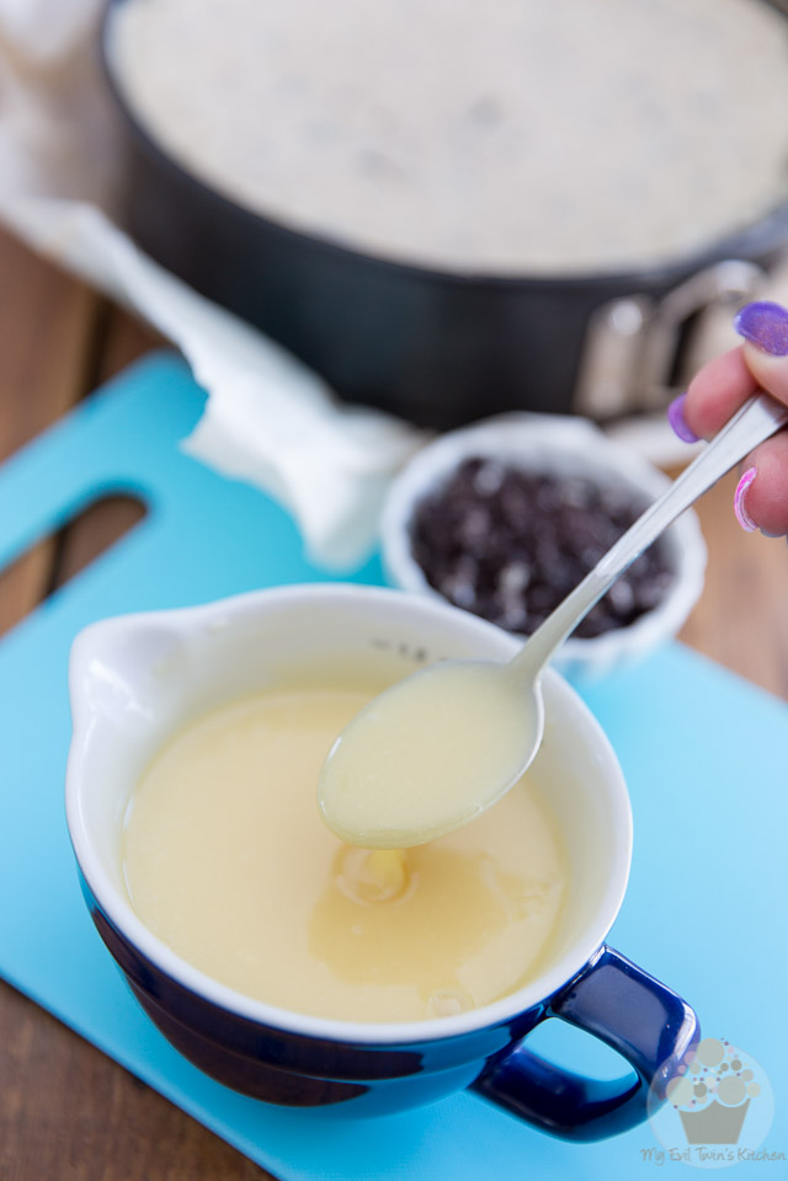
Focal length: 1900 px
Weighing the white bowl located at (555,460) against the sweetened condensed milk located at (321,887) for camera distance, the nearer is the sweetened condensed milk.
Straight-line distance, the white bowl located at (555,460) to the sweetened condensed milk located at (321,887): 0.202 meters.
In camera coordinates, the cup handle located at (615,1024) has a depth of 0.347 meters.
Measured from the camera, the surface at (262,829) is 0.398 meters away.
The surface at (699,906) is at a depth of 0.452 meters.
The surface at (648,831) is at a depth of 0.470 meters.
